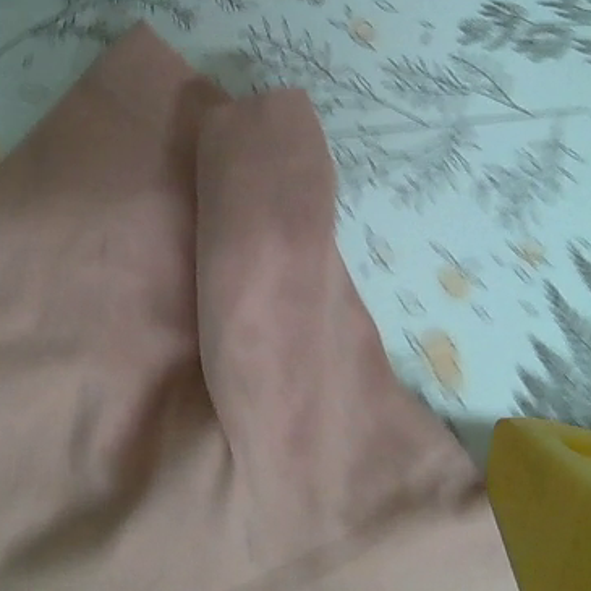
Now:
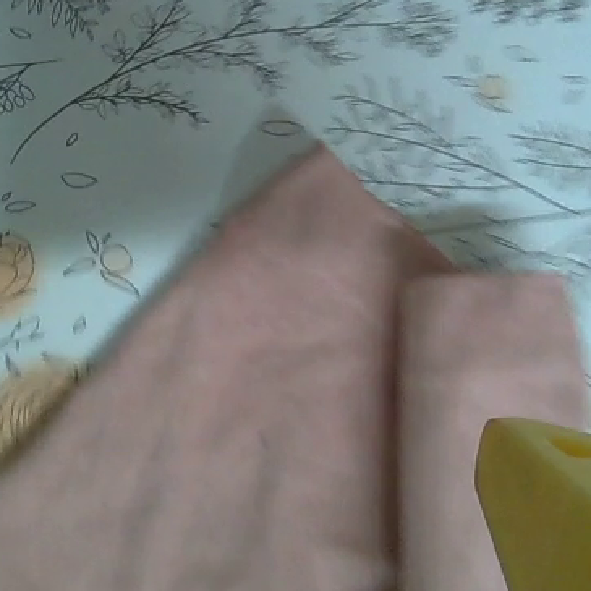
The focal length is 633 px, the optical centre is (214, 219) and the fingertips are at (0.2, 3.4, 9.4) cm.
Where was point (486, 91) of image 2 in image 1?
[359, 33]
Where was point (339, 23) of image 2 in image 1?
out of view
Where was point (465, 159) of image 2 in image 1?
[342, 84]
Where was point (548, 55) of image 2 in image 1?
[407, 8]
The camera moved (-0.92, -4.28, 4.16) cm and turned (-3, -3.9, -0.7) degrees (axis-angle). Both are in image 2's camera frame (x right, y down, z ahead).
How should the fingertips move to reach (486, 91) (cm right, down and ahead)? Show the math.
Same point in image 1: (359, 33)
Lens distortion: small
Without the rotation = (359, 33) rotated by (3, 3.9, 0.7) degrees = (411, -5)
Parallax in y = -5 − 91 = -96 px
Pixels from centre = -5 − 219 = -224 px
Depth = (focal length × move down − pixels from centre × move ahead) / parallax = (633 × (-4.28) − (-224) × 4.16) / (-96) = (-2709.24 − (-931.84)) / (-96) = -1777.4 / (-96) = 18.5 cm
Right of the camera = (x − centre x) × depth / focal length = (486 − 214) × 18.5 / 633 = 7.9 cm
Down from the camera = (y − centre y) × depth / focal length = (91 − 219) × 18.5 / 633 = -3.7 cm
Offset = (right, down, depth) − fingertips = (7.9, -3.7, 18.5) − (0.2, 3.4, 9.4) = (7.7, -7.1, 9.1) cm
Would closing now pinch that exact spot? no
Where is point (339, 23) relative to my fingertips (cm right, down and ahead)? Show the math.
Same point in image 1: out of view, so can't triangulate
Depth by eye ≈ 18.2 cm
Right of the camera = (x − centre x) × depth / focal length = (339 − 214) × 18.2 / 633 = 3.6 cm
Down from the camera = (y − centre y) × depth / focal length = (23 − 219) × 18.2 / 633 = -5.6 cm
Offset = (right, down, depth) − fingertips = (3.6, -5.6, 18.2) − (0.2, 3.4, 9.4) = (3.4, -9.0, 8.8) cm
Would closing now pinch that exact spot? no
